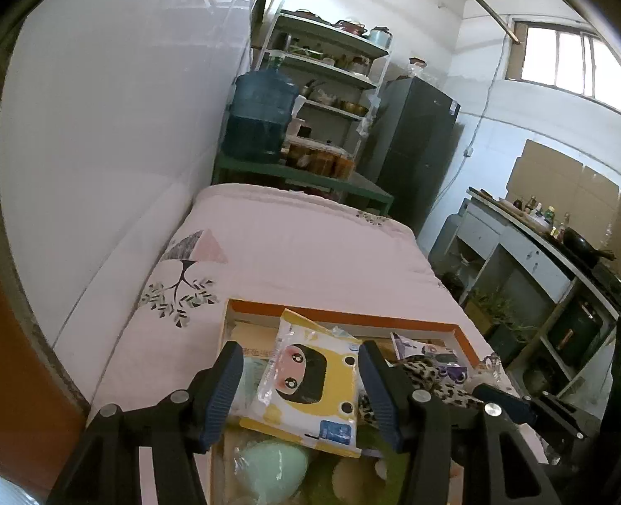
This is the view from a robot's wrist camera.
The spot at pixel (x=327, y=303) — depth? About 31.6 centimeters
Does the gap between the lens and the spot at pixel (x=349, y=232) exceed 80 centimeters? No
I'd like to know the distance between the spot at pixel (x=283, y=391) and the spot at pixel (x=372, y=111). About 232.9 centimeters
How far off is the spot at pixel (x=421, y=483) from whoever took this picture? About 3.6 centimeters
